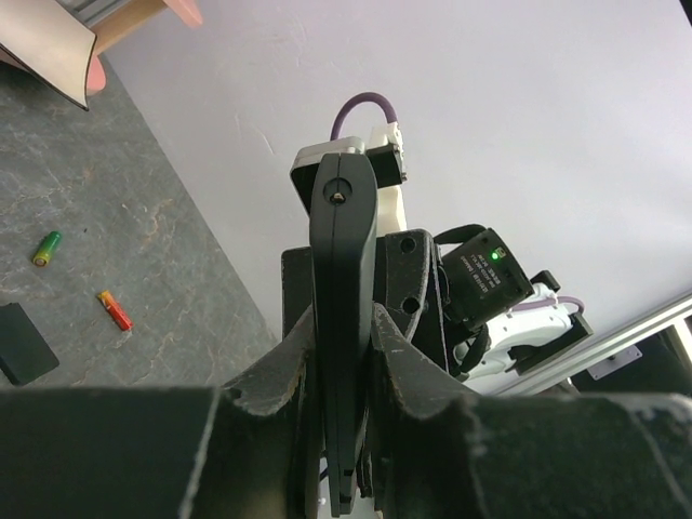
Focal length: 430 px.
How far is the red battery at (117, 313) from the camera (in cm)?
40.2
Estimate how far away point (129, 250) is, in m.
0.493
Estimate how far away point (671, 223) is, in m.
0.786
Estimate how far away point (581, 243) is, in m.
0.802
